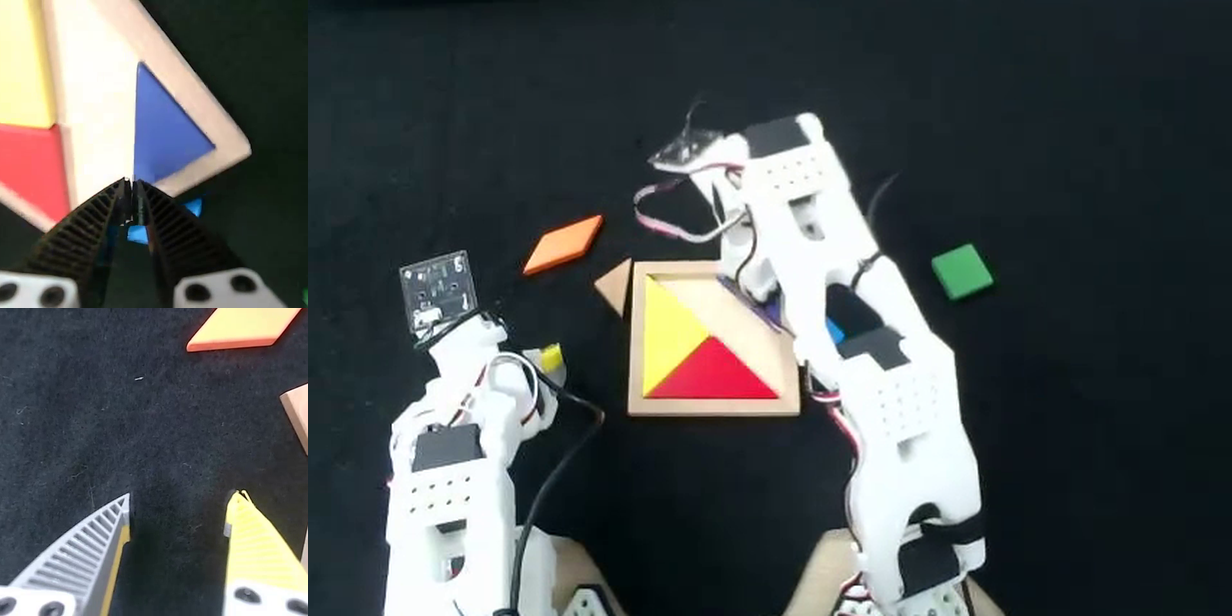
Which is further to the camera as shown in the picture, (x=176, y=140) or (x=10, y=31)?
(x=176, y=140)

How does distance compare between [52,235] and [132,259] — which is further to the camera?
[132,259]

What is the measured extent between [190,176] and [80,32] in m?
0.080

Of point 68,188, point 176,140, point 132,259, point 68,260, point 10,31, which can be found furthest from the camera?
point 132,259

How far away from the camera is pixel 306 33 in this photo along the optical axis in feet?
0.350

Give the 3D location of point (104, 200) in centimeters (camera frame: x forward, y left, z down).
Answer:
(11.6, 2.0, 1.9)

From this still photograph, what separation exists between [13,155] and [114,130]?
0.053 m

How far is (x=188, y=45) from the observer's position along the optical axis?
11.2cm

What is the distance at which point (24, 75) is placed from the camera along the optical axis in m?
0.119

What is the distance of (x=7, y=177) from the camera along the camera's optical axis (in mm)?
153

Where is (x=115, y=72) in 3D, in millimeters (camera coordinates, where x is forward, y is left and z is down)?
(119, 16, -33)

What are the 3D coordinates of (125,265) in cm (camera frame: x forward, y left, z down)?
(19.6, 1.9, 7.5)

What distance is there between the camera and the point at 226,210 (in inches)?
6.34

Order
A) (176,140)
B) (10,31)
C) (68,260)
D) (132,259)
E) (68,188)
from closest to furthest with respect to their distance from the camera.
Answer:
(68,260) → (10,31) → (176,140) → (68,188) → (132,259)

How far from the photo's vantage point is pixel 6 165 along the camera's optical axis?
0.485ft

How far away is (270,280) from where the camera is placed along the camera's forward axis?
0.633 feet

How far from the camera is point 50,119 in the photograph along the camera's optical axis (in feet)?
0.429

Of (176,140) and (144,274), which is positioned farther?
(144,274)

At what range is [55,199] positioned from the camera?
15.9cm

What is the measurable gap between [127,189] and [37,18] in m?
0.076

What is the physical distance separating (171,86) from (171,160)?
0.121 ft

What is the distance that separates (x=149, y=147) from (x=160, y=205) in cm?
3.4

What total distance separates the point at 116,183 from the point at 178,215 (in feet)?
0.107
